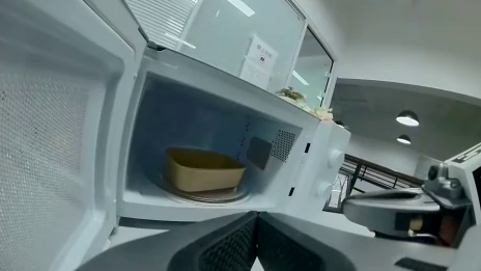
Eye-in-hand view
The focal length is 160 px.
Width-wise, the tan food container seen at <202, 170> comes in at 155 millimetres.
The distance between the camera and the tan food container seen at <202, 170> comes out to 258 millimetres.
